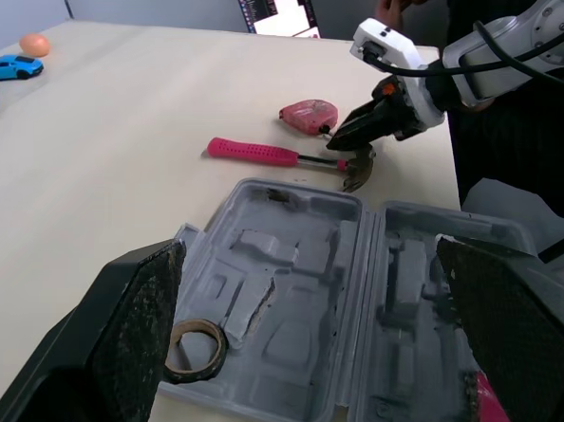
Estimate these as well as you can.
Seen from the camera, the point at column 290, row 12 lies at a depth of 104.7 cm.
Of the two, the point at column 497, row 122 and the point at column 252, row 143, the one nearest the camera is the point at column 252, row 143.
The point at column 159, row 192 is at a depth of 37.0 cm.
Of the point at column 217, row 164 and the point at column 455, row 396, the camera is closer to the point at column 455, row 396.
